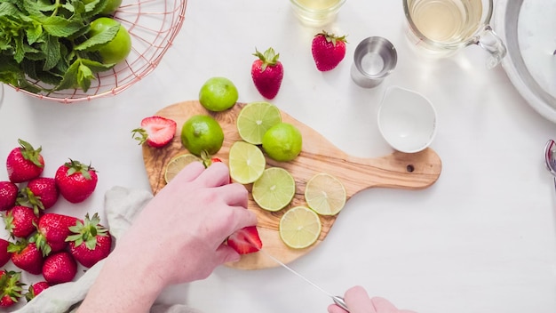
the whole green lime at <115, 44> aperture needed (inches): 2.0
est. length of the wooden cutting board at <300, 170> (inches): 12.8
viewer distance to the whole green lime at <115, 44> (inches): 35.2
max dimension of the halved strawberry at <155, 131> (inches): 1.9
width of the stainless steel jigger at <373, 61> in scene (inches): 1.9
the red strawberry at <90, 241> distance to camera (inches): 35.5
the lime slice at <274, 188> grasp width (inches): 1.9
